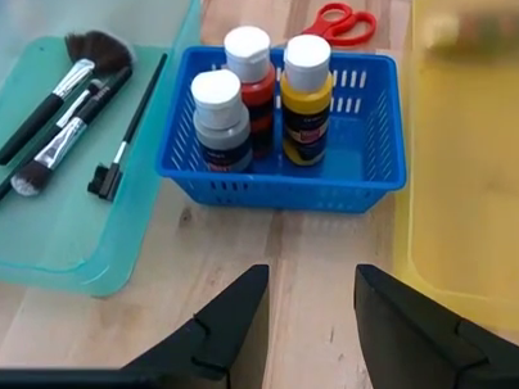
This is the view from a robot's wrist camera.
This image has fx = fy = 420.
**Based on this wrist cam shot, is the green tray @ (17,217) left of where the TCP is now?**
yes

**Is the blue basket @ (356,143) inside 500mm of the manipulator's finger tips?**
yes

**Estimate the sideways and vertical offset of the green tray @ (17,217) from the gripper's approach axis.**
Move 200mm left and 54mm down.

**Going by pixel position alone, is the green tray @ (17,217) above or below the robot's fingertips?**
In the 2D image, the green tray @ (17,217) is above the robot's fingertips.

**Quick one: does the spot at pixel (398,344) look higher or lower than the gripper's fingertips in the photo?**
In the photo, the spot at pixel (398,344) appears lower than the gripper's fingertips.

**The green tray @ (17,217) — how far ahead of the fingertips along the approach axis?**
About 184mm, forward only.

